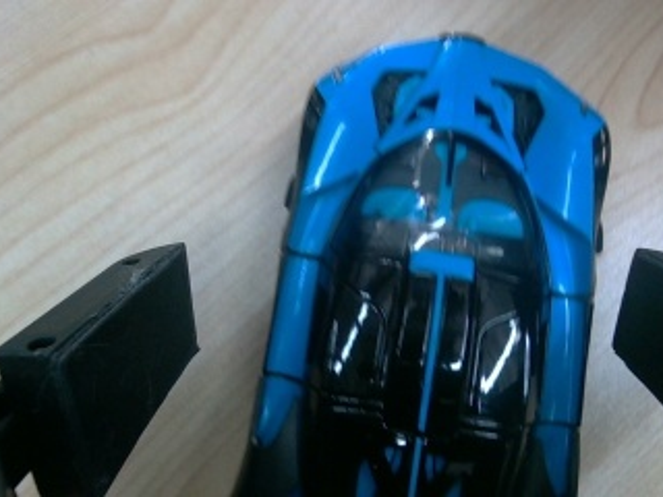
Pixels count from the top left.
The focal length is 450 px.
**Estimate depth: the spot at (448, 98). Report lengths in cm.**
9.7 centimetres

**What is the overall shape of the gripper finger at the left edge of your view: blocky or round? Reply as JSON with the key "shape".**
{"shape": "blocky"}

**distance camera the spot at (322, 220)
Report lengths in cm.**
9.6 centimetres

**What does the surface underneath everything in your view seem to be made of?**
It seems to be made of light wood or a wood-look laminate.

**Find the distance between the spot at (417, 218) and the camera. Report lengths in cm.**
9.1 centimetres

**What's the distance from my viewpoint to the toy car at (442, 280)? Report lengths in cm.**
7.5 centimetres

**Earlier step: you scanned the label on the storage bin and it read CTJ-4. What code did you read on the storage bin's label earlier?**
CTJ-4

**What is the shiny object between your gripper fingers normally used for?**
It is normally used for play or for display as a model.

